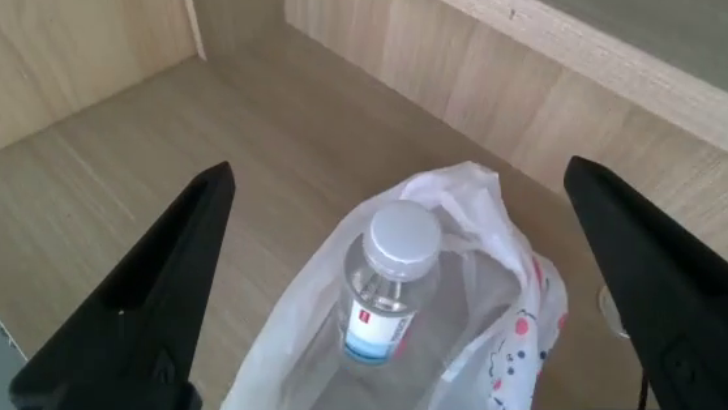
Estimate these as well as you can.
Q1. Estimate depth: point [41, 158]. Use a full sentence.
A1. Measured from the camera, point [41, 158] is 447 mm away.

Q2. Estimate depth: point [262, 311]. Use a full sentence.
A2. Measured from the camera, point [262, 311] is 379 mm away.

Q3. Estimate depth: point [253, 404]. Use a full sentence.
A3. Measured from the camera, point [253, 404] is 282 mm away.

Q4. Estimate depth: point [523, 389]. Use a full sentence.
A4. Measured from the camera, point [523, 389] is 287 mm away.

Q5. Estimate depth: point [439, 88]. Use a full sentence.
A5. Measured from the camera, point [439, 88] is 486 mm away.

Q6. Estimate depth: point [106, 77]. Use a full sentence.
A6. Measured from the camera, point [106, 77] is 489 mm away.

